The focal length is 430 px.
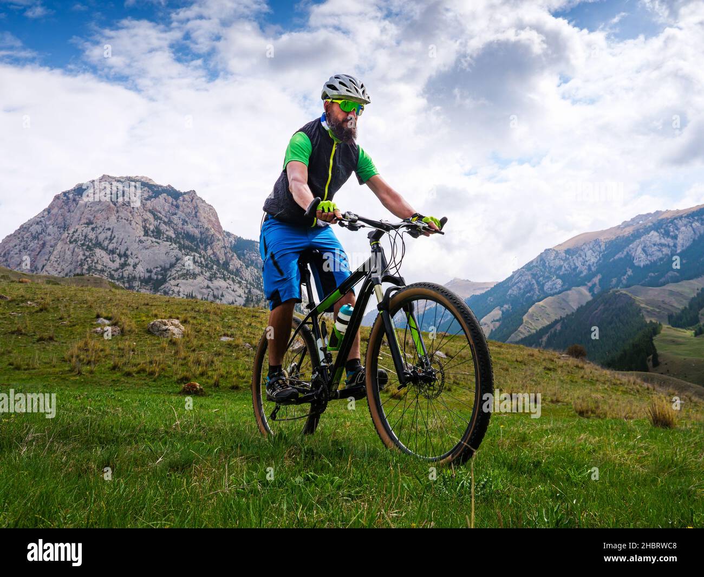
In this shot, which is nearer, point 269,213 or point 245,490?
point 245,490

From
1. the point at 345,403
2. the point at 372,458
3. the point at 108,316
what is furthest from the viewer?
the point at 108,316

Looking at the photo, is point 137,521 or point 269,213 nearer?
point 137,521

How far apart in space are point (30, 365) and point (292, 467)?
16383mm

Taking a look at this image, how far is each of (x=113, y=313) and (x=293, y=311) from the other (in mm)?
20956

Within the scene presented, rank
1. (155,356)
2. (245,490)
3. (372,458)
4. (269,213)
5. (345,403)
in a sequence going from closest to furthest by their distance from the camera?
(245,490), (372,458), (269,213), (345,403), (155,356)

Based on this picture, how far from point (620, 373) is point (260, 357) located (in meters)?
51.3

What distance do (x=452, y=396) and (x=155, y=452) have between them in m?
2.42

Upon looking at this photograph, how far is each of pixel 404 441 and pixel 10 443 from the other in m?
3.29

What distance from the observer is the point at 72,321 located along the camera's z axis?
20.9 m

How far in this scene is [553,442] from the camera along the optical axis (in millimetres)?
5039

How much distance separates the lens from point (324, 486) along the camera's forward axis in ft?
8.55

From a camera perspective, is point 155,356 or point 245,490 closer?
point 245,490

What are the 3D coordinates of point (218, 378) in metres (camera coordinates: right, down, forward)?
(-4.89, 3.31, 15.66)

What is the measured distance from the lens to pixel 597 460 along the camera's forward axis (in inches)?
167

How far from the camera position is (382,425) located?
371 cm

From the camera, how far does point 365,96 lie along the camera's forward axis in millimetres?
4422

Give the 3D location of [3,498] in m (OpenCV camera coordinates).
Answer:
(-1.70, 1.03, 2.09)

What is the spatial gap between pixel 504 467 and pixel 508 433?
246 cm

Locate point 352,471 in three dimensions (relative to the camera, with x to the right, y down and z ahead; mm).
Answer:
(2, 1236, 2891)

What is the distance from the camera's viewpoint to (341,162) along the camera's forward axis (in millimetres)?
4738

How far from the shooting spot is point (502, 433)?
5.82m

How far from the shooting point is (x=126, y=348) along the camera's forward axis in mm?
17922
